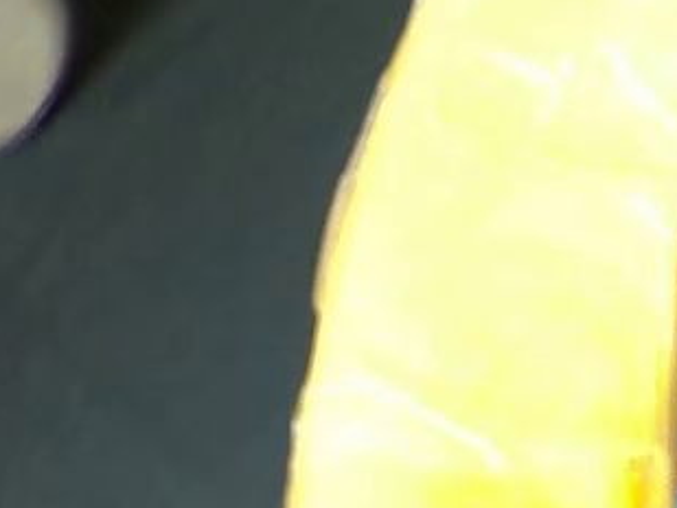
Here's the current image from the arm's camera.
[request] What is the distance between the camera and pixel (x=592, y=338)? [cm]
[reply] Approximately 9.3 cm.
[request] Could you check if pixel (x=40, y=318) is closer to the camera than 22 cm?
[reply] no
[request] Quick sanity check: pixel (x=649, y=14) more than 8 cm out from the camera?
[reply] yes
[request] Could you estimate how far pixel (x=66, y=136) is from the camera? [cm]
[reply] Close to 37.8 cm.
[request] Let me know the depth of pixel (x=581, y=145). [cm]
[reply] That's 9.8 cm.
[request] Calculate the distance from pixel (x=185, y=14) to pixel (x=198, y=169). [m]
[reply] Looks like 0.043 m.
